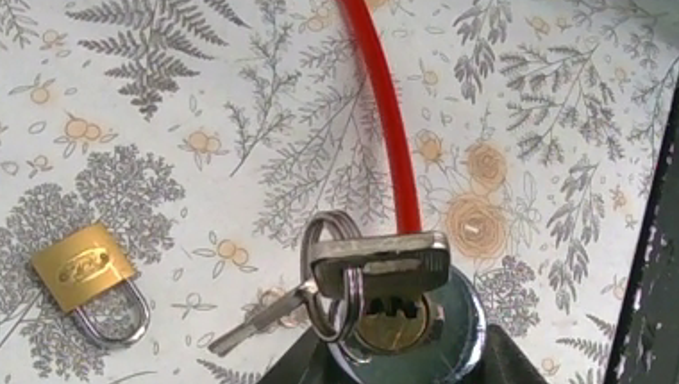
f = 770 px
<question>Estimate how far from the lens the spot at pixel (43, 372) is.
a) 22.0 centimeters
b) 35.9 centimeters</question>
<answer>b</answer>
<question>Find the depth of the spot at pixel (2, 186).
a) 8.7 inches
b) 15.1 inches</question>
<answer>b</answer>
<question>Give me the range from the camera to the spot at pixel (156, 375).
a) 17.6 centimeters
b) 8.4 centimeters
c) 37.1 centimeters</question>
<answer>c</answer>
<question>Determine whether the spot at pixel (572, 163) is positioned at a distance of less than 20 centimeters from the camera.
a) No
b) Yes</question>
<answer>a</answer>
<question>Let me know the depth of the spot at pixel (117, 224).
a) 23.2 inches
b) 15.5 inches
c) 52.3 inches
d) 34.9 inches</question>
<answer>b</answer>
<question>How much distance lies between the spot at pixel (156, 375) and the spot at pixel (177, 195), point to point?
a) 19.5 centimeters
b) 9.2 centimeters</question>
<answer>b</answer>
